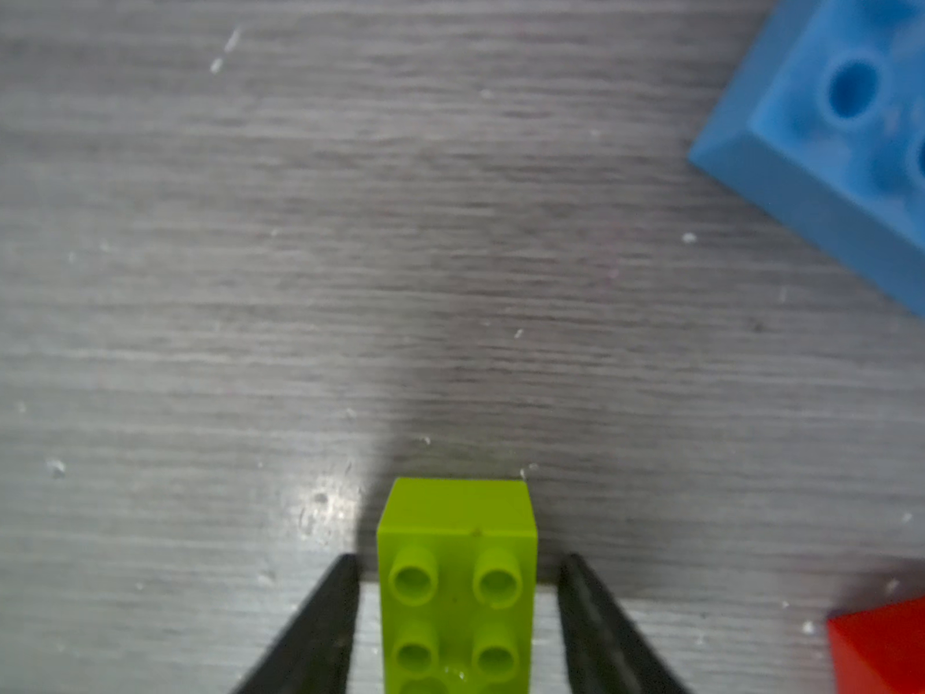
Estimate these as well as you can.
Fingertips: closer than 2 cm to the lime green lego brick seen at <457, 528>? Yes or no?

no

